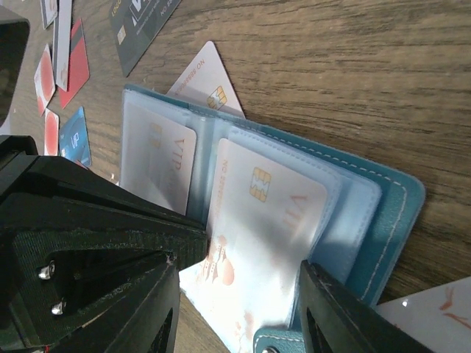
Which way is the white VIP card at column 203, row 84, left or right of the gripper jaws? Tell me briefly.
Left.

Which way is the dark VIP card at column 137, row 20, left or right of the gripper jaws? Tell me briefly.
Left.

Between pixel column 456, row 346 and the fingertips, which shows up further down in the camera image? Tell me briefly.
In the camera image, pixel column 456, row 346 appears further down.

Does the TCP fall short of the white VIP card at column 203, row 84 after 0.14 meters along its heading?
No.

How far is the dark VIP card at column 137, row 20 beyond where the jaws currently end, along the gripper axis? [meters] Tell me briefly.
Something like 0.128 meters.

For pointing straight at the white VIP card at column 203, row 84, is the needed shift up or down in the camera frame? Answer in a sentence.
The answer is up.

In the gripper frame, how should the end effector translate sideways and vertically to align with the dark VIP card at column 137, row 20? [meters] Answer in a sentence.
It's 0.063 meters left and 0.085 meters up.

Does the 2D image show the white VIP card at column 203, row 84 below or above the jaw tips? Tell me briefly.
In the 2D image, the white VIP card at column 203, row 84 is above the jaw tips.

